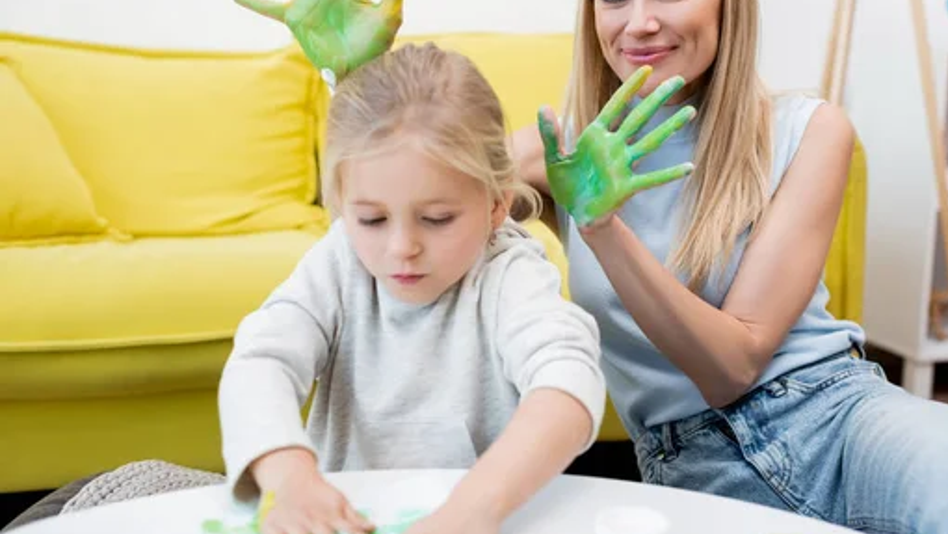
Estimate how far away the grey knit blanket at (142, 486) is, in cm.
99.2
